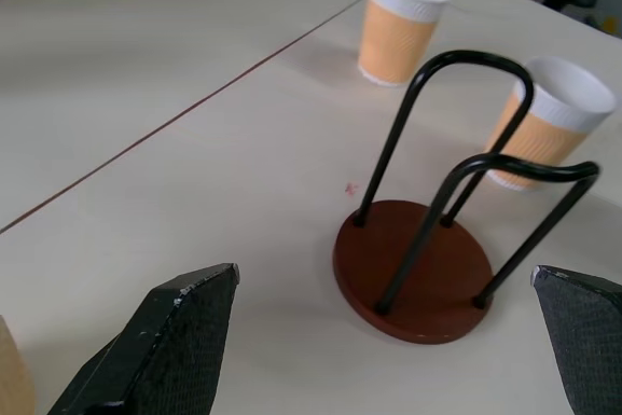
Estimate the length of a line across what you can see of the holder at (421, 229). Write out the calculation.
Real size ≈ 14.8 cm
Opposite edges: (355, 309), (533, 94)
Size in the image = √((533 - 355)² + (309 - 94)²) = 279 px
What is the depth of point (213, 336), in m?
0.087
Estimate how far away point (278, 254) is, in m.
0.259
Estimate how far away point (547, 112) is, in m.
0.298
